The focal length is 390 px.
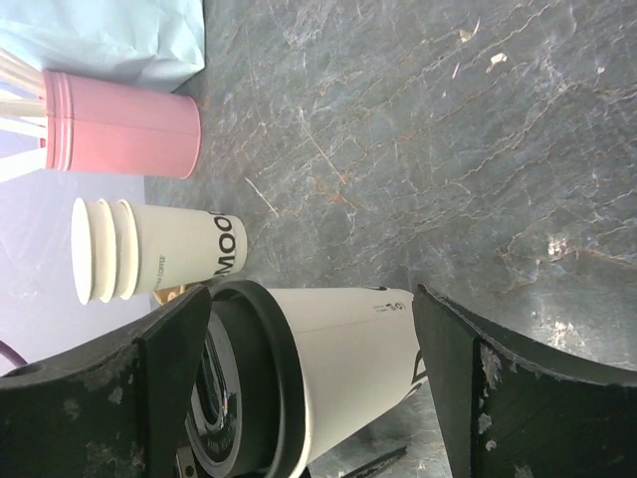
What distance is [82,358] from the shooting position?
0.267 feet

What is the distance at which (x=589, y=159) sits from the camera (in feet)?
0.54

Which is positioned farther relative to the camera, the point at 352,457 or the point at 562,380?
the point at 352,457

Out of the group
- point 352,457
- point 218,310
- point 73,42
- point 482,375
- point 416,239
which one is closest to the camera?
point 482,375

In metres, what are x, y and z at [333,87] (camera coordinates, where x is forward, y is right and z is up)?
(0.287, 0.013, 0.113)

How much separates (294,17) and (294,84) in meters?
0.06

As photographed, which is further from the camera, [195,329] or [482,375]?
[195,329]

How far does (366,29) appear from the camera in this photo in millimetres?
260

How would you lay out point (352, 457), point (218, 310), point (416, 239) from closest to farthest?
point (218, 310) → point (416, 239) → point (352, 457)

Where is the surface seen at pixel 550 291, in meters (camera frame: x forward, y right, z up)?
(0.178, 0.108, -0.024)

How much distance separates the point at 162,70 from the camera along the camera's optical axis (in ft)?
1.50

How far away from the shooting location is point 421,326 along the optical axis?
0.14 m

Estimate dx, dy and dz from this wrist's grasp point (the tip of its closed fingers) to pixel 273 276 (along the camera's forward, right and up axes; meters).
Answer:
(0.209, -0.038, -0.013)

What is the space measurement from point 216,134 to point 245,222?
0.385 feet

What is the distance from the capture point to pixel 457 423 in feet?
0.34

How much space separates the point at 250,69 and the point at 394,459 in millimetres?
350

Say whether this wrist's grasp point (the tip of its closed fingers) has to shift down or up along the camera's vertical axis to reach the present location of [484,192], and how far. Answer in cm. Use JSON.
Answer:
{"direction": "up", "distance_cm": 4.5}

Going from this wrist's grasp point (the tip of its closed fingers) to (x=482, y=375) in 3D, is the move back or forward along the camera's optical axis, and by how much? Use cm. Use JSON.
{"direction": "back", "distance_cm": 6.1}

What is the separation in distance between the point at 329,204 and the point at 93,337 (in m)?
0.58

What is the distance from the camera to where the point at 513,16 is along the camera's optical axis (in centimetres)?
18.7

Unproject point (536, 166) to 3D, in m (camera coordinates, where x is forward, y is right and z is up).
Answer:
(0.181, 0.103, 0.034)

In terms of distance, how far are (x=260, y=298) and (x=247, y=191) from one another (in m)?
0.24

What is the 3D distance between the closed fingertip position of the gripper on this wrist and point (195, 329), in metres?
0.04

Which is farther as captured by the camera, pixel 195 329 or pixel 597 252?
pixel 597 252

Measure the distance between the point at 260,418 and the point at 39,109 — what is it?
0.39 meters

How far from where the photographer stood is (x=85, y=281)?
0.31 m

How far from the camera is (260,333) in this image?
0.510 feet
